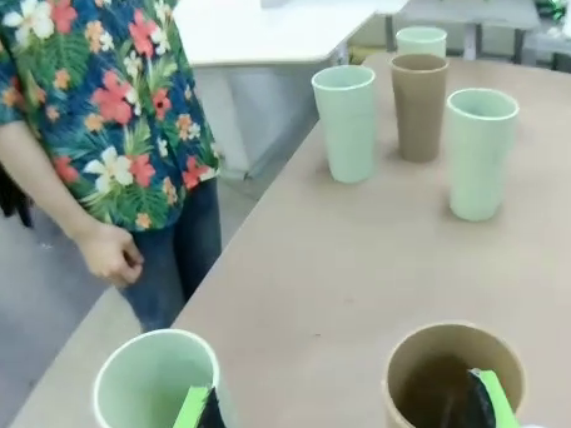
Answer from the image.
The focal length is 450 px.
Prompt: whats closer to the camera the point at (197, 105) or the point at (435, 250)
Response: The point at (435, 250).

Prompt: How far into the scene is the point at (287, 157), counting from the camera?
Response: Around 259.3 cm.

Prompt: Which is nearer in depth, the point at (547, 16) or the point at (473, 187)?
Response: The point at (473, 187).

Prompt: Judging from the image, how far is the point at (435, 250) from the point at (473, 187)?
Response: Around 9.7 cm.

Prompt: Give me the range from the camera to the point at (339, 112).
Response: Around 61.0 cm.

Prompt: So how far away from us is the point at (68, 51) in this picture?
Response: Around 59.1 cm.

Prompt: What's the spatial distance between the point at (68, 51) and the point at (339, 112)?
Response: Around 40.7 cm.

